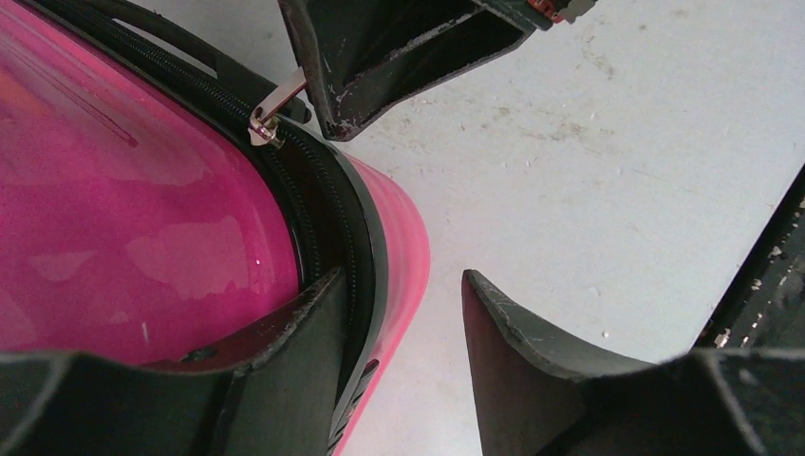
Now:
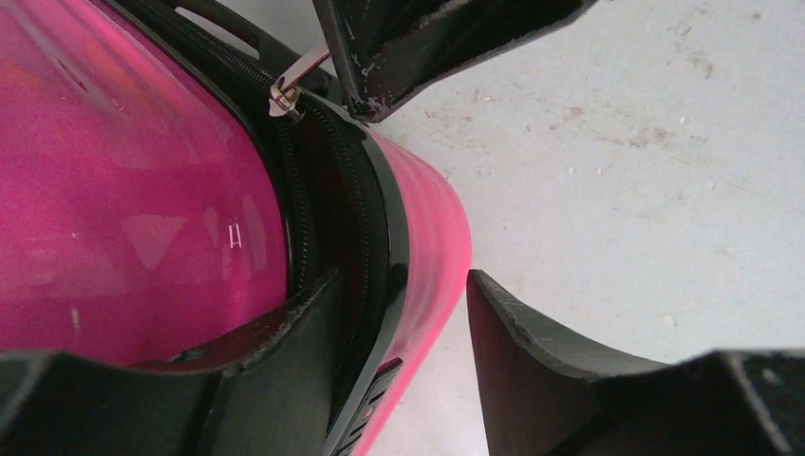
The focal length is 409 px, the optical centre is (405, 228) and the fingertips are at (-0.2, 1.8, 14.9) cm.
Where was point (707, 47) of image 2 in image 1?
[607, 52]
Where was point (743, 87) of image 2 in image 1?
[637, 87]
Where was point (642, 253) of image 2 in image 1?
[568, 234]
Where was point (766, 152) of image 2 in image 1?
[659, 141]
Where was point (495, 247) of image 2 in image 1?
[440, 238]
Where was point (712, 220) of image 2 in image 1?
[622, 202]
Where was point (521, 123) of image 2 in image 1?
[456, 123]
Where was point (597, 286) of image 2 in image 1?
[532, 266]
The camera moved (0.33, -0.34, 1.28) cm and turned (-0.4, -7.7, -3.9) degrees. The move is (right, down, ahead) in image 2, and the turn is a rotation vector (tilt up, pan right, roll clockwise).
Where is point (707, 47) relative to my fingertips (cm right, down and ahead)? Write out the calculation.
In image 1: (607, 52)
Lens distortion: small, but the shift is too small to rely on once the turn is undone
Depth ≈ 18.8 cm
Right of the camera ≈ 14.1 cm
Down from the camera ≈ -8.5 cm
From the fingertips = (right, down, depth) - fingertips = (14.1, -8.5, 18.8) - (-0.2, 1.8, 14.9) = (14.3, -10.3, 3.9) cm
Between the fingers? no
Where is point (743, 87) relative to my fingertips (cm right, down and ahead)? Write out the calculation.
In image 1: (637, 87)
Lens distortion: small, but the shift is too small to rely on once the turn is undone
Depth ≈ 18.2 cm
Right of the camera ≈ 15.2 cm
Down from the camera ≈ -6.4 cm
From the fingertips = (right, down, depth) - fingertips = (15.2, -6.4, 18.2) - (-0.2, 1.8, 14.9) = (15.4, -8.2, 3.3) cm
Between the fingers? no
